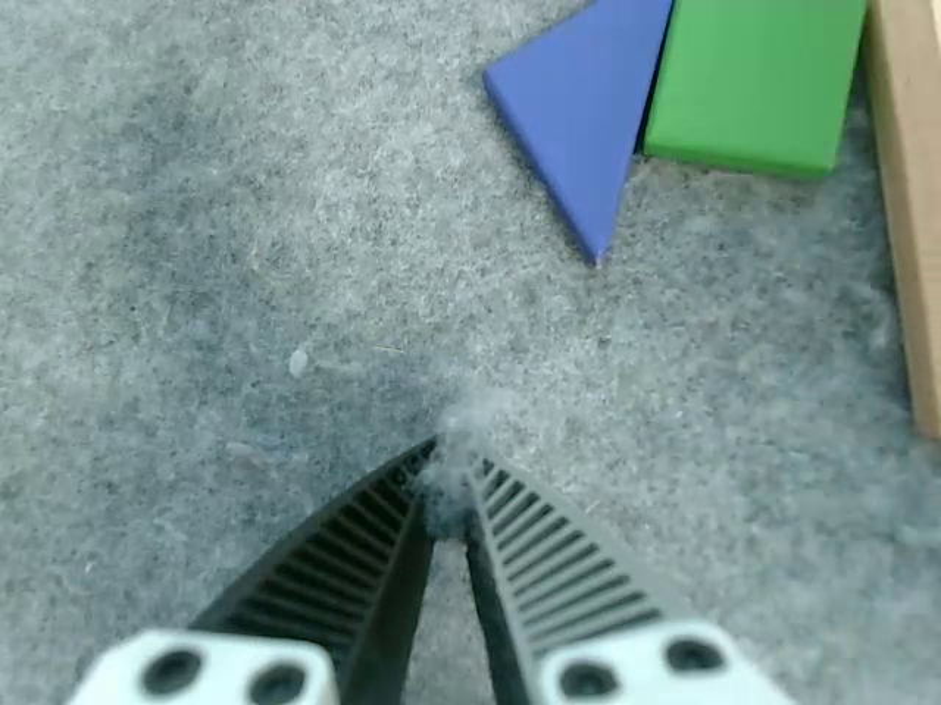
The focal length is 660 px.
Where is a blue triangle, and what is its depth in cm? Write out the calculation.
Location: (588, 103)
Edge pixels: (489, 96), (639, 133)
Size in pixels = √((639 − 489)² + (133 − 96)²) = 154 px
Actual size ≈ 3.2 cm
Distance = focal length × actual size ÷ size in pixels = 660 × 3.2 ÷ 154 = 13.7 cm
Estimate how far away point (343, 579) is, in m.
0.095
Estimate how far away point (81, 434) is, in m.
0.156
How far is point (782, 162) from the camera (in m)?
0.126
